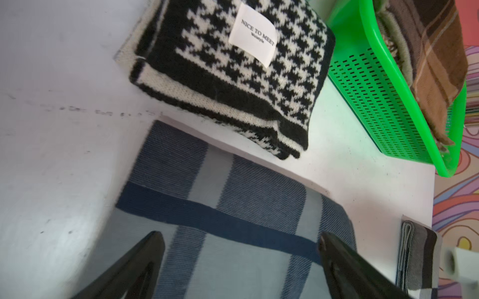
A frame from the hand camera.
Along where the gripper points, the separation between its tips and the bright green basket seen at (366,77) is 19.9 cm.
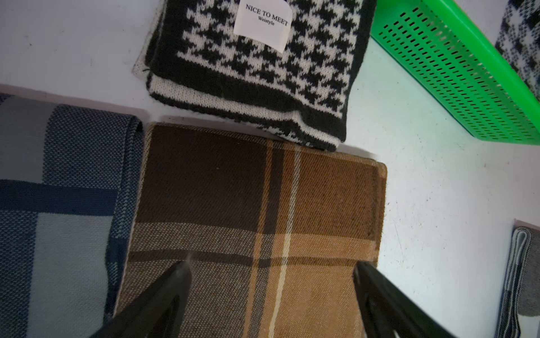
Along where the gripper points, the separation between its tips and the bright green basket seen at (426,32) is 18.3 cm.
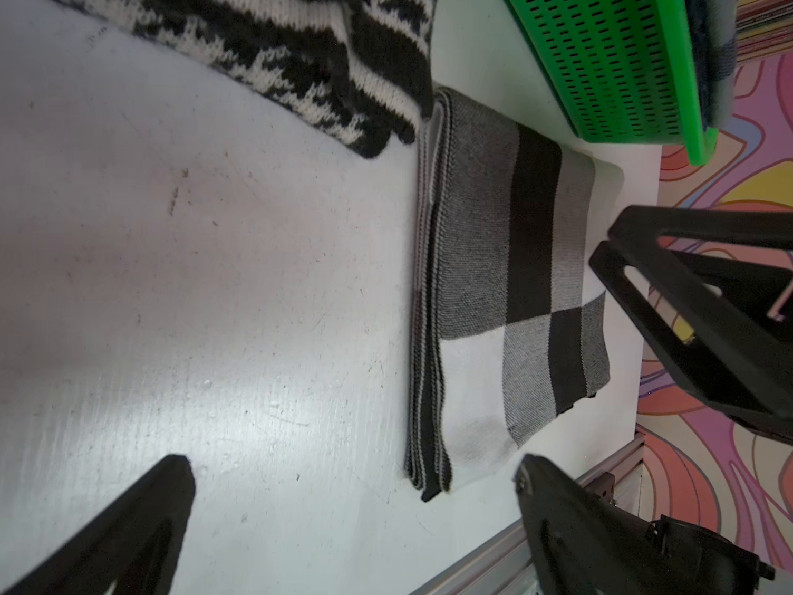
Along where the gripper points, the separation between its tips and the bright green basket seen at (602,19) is 22.3 cm.
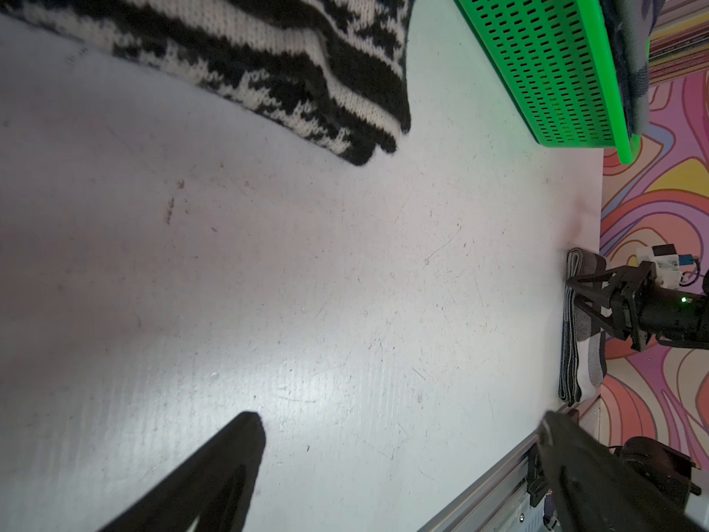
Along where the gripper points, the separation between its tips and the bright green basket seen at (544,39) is 22.9 cm.
